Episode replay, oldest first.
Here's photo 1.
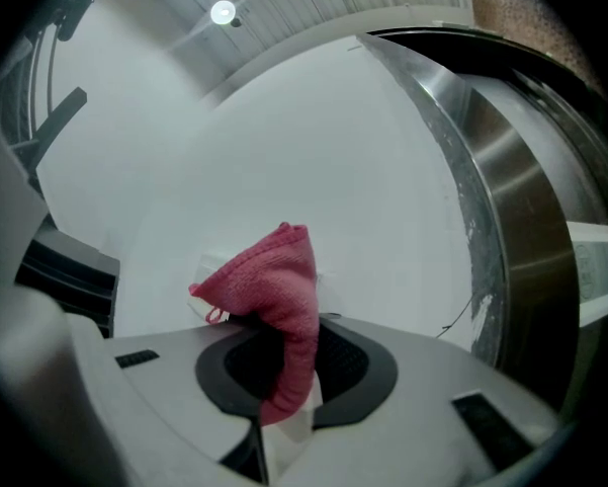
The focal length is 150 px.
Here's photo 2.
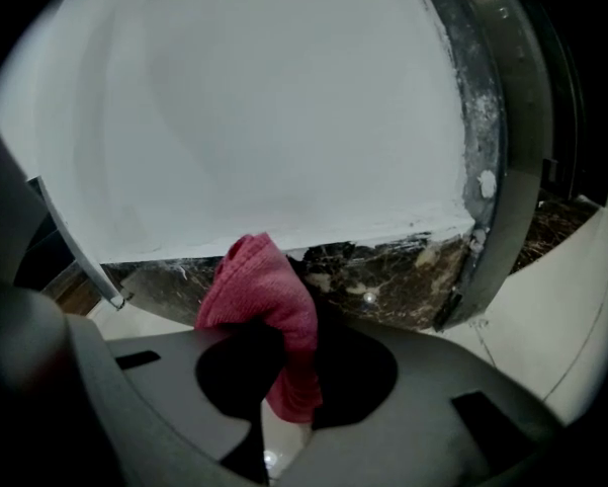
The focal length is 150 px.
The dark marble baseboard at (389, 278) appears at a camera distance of 89 millimetres.
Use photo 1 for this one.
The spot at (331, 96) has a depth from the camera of 193 millimetres.
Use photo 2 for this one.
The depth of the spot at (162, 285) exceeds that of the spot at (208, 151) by 61 millimetres.
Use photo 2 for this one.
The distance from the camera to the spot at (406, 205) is 72 millimetres.
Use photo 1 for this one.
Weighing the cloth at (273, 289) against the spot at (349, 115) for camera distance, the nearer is the cloth at (273, 289).
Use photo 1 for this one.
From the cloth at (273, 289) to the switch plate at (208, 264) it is 143 millimetres.
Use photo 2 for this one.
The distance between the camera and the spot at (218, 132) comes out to 67 millimetres.
